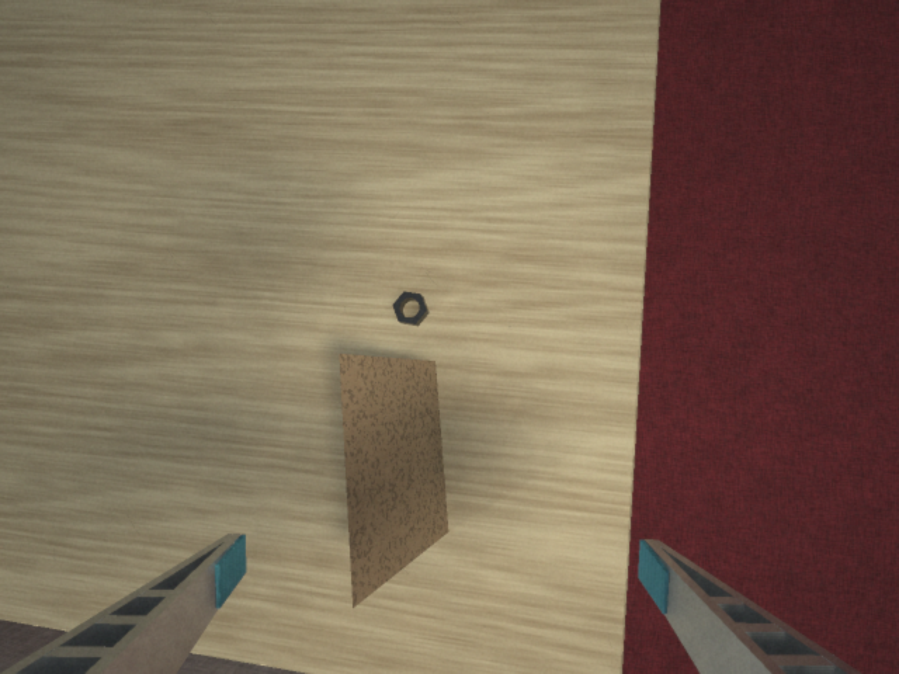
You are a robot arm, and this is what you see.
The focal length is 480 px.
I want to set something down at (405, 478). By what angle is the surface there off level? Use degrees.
75°.

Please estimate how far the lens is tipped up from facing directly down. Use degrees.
9°.

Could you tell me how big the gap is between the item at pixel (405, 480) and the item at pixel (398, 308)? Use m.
0.031 m.

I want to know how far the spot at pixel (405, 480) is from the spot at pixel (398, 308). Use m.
0.141 m.

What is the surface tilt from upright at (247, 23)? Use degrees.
90°.

